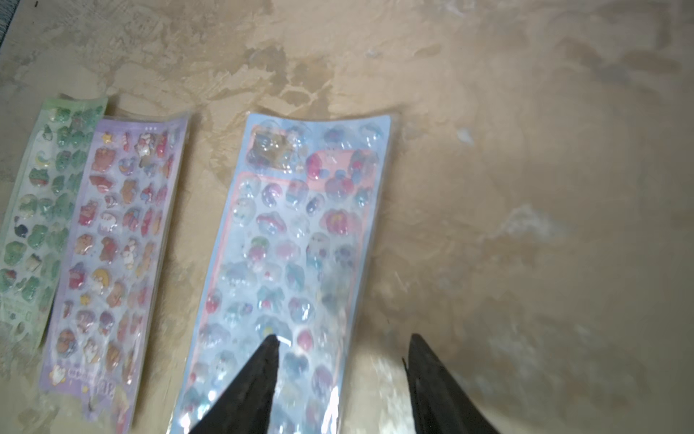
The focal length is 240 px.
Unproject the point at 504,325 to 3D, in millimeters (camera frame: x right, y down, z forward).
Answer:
(69, 44, 104)

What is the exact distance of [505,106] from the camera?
118 millimetres

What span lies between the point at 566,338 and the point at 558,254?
31 millimetres

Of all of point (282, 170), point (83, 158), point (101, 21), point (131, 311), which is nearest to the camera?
point (282, 170)

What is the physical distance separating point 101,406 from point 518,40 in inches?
12.73

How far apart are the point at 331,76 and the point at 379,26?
0.127 ft

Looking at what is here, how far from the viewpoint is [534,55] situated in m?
0.118

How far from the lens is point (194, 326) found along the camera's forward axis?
147 mm

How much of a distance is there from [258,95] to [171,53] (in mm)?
103

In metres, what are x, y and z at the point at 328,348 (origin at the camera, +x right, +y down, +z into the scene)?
(-0.007, 0.062, 0.123)

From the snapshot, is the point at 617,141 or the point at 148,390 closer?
the point at 617,141

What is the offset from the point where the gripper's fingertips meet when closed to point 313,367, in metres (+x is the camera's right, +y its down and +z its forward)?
(-0.015, 0.021, 0.028)

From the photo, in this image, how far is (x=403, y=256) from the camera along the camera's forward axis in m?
0.122

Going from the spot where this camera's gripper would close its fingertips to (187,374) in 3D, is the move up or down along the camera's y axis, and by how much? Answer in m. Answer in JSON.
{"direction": "down", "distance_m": 0.037}

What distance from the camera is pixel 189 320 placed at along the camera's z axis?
6.11 inches

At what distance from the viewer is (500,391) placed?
10.1cm

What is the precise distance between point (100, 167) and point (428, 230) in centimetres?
25.5

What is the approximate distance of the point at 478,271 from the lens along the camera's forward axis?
0.362 ft

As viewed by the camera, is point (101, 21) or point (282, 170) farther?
point (101, 21)

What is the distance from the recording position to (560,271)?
0.101 metres

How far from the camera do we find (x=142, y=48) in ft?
0.700

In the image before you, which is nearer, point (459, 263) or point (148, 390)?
point (459, 263)

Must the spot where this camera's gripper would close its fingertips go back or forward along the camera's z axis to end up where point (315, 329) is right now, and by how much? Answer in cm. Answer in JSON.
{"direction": "forward", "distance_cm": 3.1}

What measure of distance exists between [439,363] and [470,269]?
0.155 ft

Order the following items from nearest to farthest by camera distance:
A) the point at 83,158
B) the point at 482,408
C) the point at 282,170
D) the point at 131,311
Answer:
the point at 482,408 → the point at 282,170 → the point at 131,311 → the point at 83,158

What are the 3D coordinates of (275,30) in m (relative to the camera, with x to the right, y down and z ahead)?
(-0.047, -0.120, 0.170)

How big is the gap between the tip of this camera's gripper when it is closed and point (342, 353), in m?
0.029
